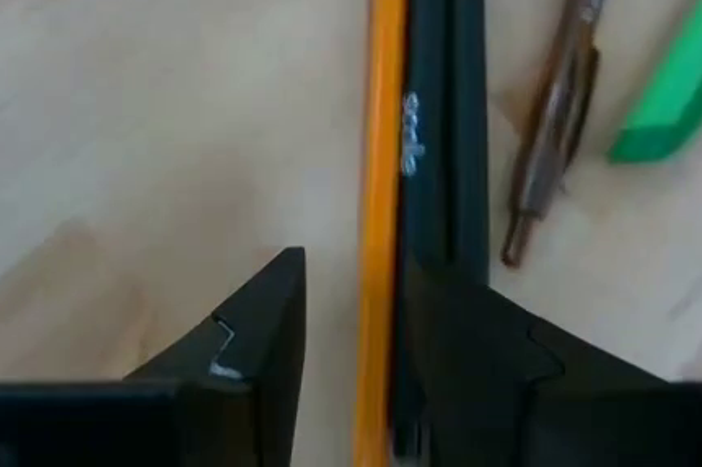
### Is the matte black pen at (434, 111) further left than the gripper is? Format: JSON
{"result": false}

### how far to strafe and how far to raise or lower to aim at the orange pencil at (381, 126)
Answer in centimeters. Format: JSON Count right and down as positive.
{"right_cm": 0.6, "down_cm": -2.6}

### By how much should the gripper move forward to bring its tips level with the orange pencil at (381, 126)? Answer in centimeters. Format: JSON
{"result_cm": 2.1}

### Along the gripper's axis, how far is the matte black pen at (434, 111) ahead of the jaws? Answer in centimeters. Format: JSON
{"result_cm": 2.5}

